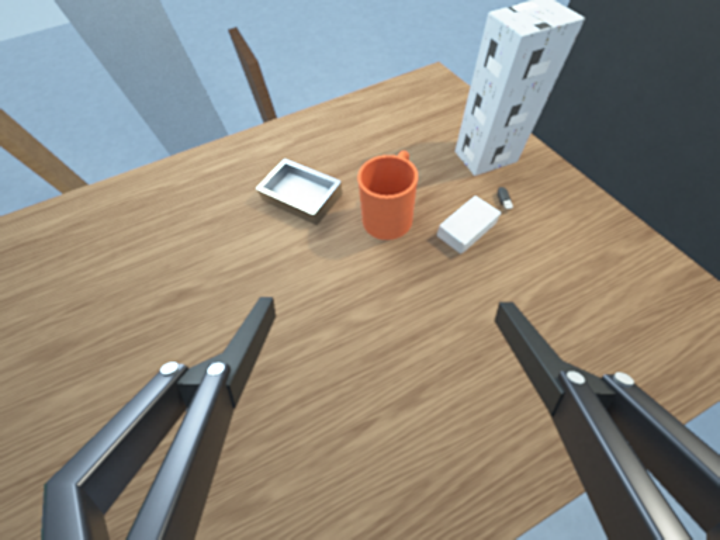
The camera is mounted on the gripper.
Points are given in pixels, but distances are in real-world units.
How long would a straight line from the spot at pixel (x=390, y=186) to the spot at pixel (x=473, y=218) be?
111 mm
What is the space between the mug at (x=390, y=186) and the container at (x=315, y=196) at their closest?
45 mm
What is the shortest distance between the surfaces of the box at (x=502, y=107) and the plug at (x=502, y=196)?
39 mm
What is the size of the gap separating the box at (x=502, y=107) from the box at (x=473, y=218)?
58 mm
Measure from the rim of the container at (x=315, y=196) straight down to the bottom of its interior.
20 mm
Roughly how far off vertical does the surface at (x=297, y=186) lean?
89 deg
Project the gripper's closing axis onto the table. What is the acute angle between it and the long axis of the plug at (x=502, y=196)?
86 deg
